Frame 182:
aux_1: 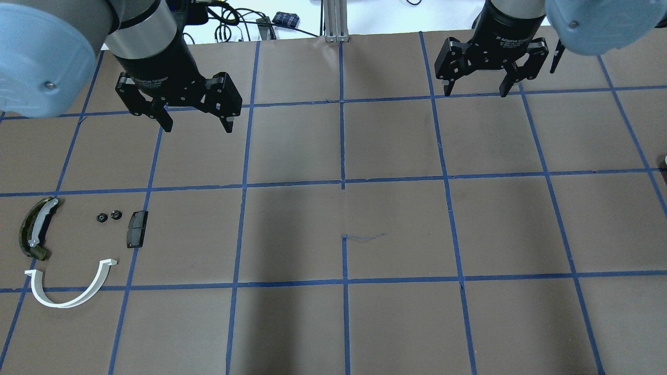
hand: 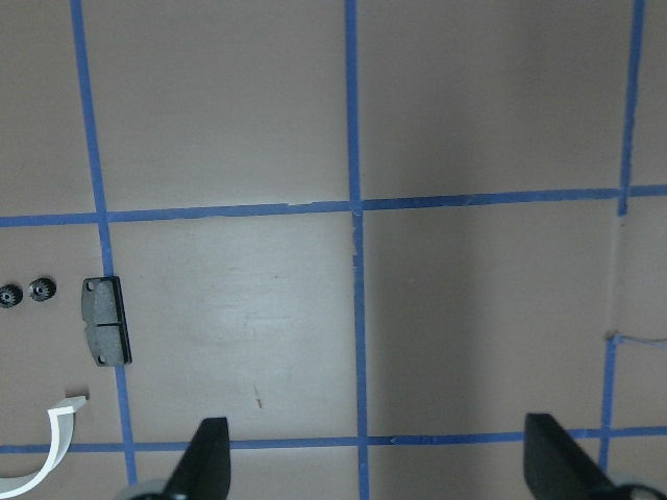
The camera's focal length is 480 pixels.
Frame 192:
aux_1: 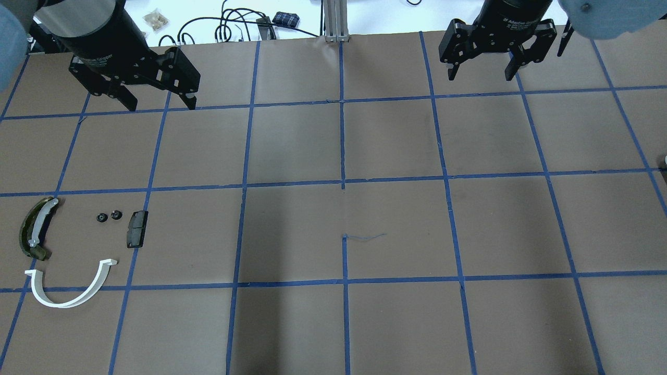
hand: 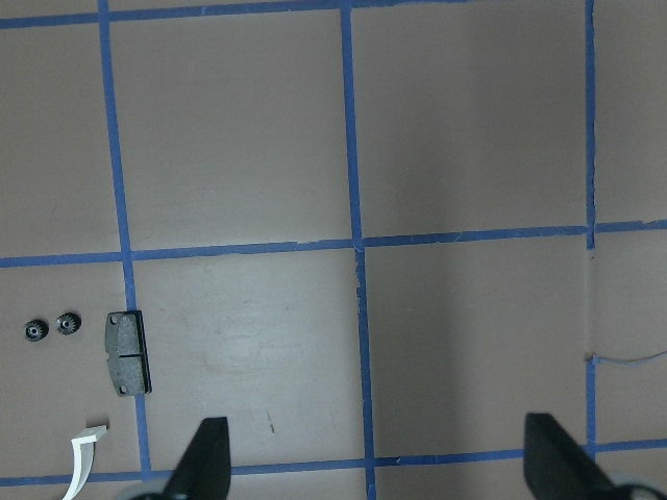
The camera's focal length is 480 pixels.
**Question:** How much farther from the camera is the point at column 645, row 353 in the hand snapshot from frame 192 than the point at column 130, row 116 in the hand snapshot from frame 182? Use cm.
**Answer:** 8 centimeters

